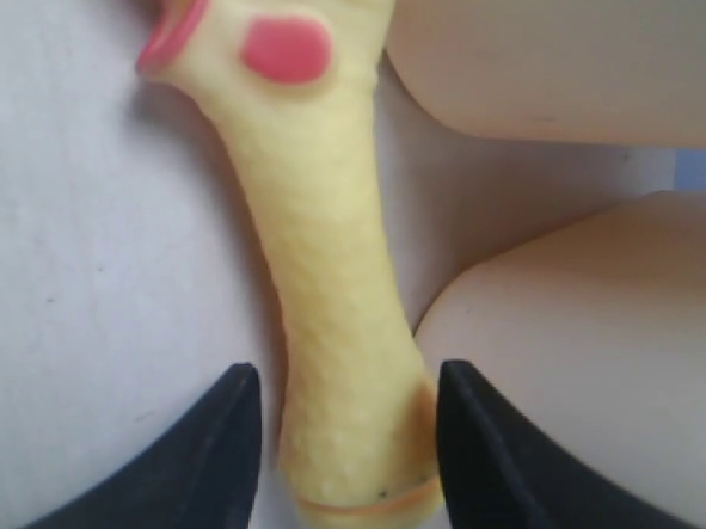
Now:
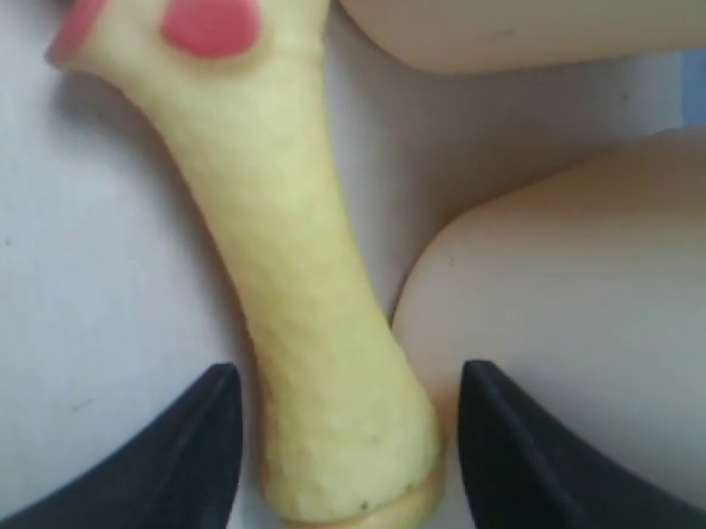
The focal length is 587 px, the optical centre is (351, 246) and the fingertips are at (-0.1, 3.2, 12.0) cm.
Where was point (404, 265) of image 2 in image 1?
[421, 305]
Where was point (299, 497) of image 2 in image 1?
[324, 483]
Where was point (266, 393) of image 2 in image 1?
[298, 386]
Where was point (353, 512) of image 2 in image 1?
[372, 500]
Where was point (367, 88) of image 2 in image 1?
[405, 140]
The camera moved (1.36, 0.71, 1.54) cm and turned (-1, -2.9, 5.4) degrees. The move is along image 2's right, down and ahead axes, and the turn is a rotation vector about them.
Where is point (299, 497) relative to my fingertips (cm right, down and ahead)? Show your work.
Same point in image 1: (324, 483)
Lens distortion: small
Corrected for the turn = (324, 483) rotated by (1, 2.9, -5.4) degrees = (376, 471)
Parallax in x = 376 - 299 = 77 px
Pixels from centre = 376 - 351 = 25 px
Depth = (focal length * move right - pixels from centre * move ahead) / parallax = (587 * 1.36 - 25 * 1.54) / 77 = (798.32 - 38.5) / 77 = 759.82 / 77 = 9.9 cm
Right of the camera = (x - centre x) * depth / focal length = (299 - 351) * 9.9 / 587 = -0.9 cm
Down from the camera = (y - centre y) * depth / focal length = (497 - 246) * 9.9 / 587 = 4.2 cm
Offset = (right, down, depth) - fingertips = (-0.9, 4.2, 9.9) - (-0.1, 3.2, 12.0) = (-0.8, 1.0, -2.1) cm
Between the fingers? yes
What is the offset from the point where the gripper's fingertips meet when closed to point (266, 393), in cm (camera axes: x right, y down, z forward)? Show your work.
Same point in image 1: (298, 386)
Lens distortion: small
Corrected for the turn = (298, 386) rotated by (1, 2.9, -5.4) degrees = (341, 378)
Parallax in x = 341 - 266 = 75 px
Pixels from centre = 341 - 351 = -10 px
Depth = (focal length * move right - pixels from centre * move ahead) / parallax = (587 * 1.36 - (-10) * 1.54) / 75 = (798.32 - (-15.4)) / 75 = 813.72 / 75 = 10.8 cm
Right of the camera = (x - centre x) * depth / focal length = (266 - 351) * 10.8 / 587 = -1.6 cm
Down from the camera = (y - centre y) * depth / focal length = (393 - 246) * 10.8 / 587 = 2.7 cm
Offset = (right, down, depth) - fingertips = (-1.6, 2.7, 10.8) - (-0.1, 3.2, 12.0) = (-1.5, -0.5, -1.2) cm
Between the fingers? yes
